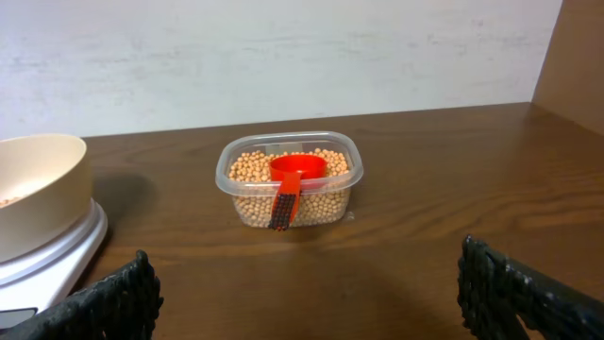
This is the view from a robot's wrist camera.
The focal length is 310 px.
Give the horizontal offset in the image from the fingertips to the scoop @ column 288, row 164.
0.6 in to the left
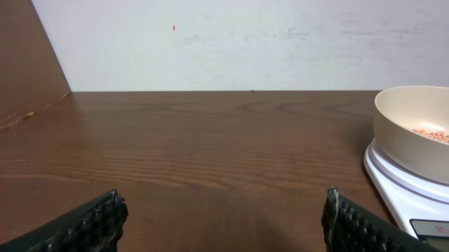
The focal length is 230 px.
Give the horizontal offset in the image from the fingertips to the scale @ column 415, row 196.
8.8 in to the right
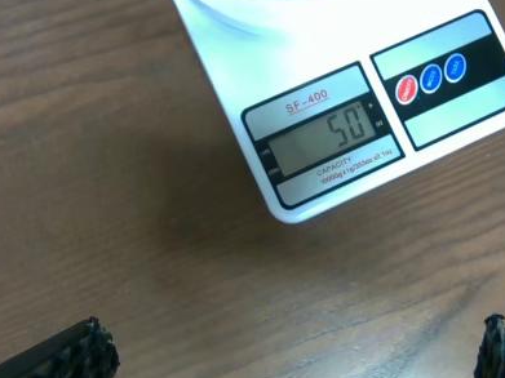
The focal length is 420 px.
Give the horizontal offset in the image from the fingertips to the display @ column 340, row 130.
0.8 in to the right
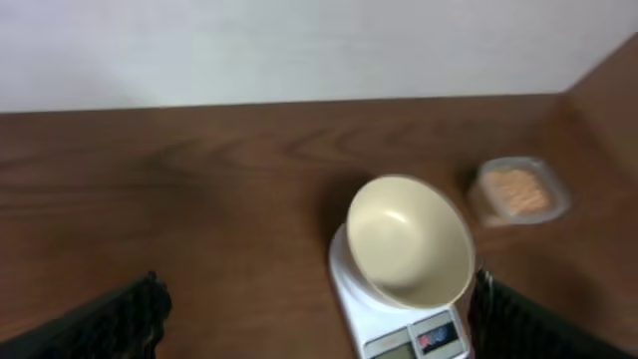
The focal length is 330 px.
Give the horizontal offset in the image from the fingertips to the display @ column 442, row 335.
6.3 in to the right
